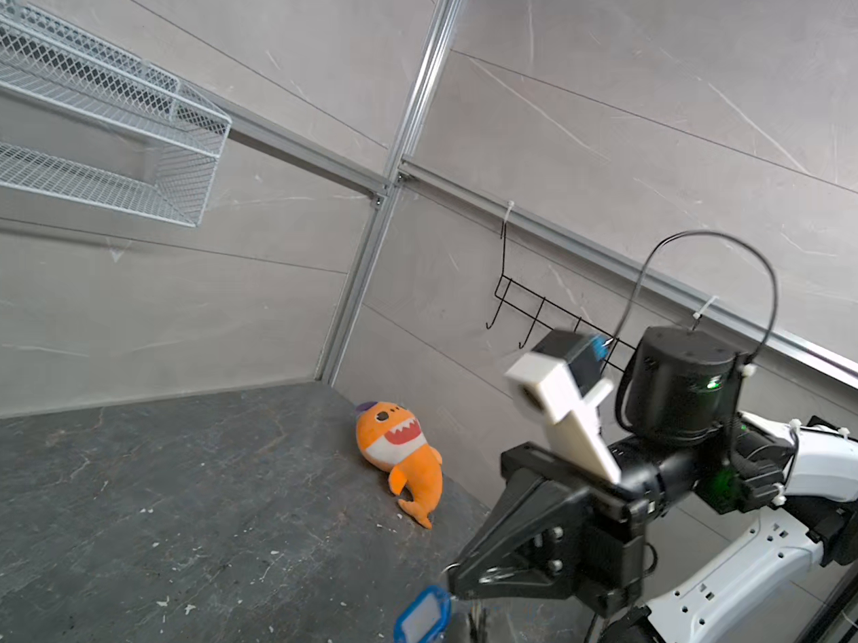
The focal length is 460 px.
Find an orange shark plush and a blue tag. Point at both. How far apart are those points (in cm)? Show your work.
Orange shark plush: pixel (392, 441), depth ≈ 77.1 cm
Blue tag: pixel (423, 619), depth ≈ 25.1 cm
Offset across the image ≈ 12.0 cm
Depth offset = 77.1 - 25.1 = 52.0 cm
Distance = sqrt(offset across the image^2 + depth offset^2) = sqrt(12.0^2 + 52.0^2) = 53.4 cm
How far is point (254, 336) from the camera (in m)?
0.85
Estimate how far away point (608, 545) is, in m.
0.26
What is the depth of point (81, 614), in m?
0.41
